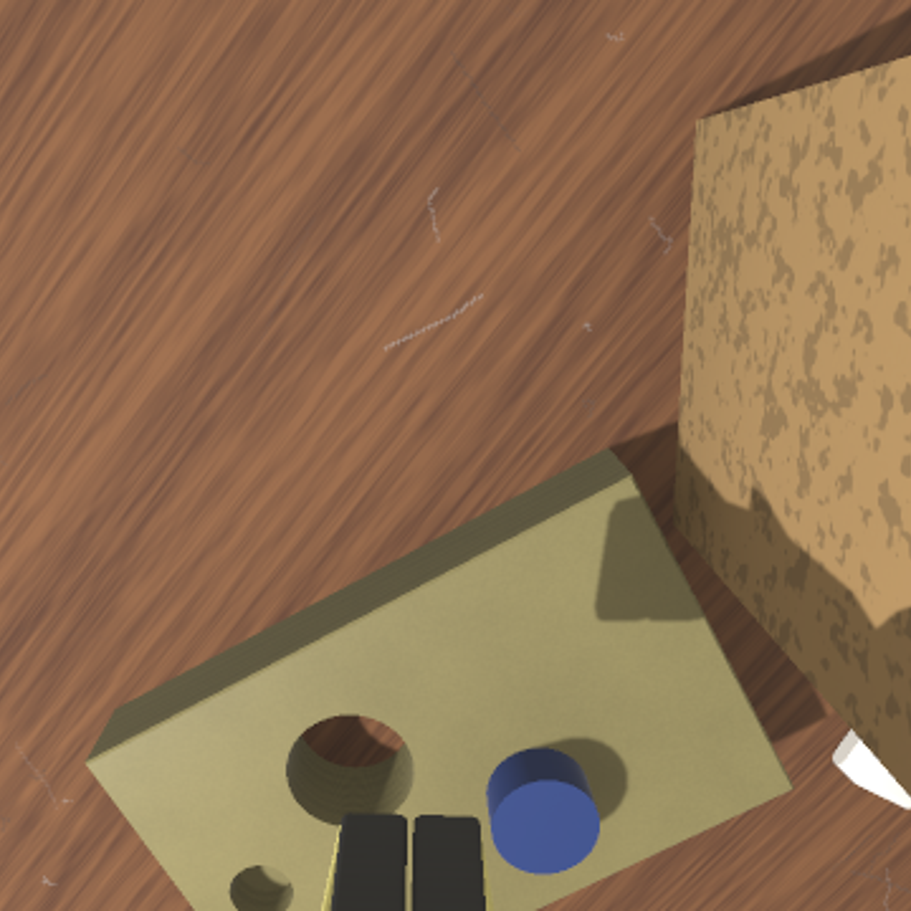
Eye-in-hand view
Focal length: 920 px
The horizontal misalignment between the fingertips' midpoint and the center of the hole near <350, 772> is 1.1 inches.
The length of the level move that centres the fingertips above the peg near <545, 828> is 1.5 inches.
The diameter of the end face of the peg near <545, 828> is 0.8 inches.
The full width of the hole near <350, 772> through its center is 0.9 inches.
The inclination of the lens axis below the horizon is 75°.
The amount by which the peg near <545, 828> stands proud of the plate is 0.4 inches.
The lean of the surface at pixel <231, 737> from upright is 90°.
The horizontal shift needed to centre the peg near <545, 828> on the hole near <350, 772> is 1.4 inches.
